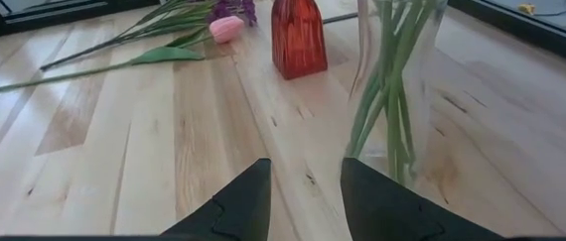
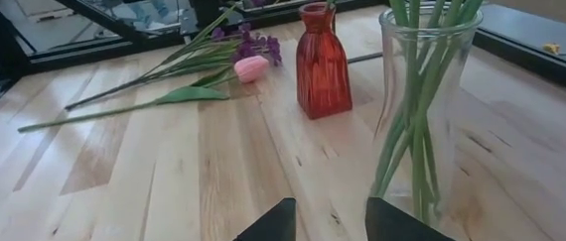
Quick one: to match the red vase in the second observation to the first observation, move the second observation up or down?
up

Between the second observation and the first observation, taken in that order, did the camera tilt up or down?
down

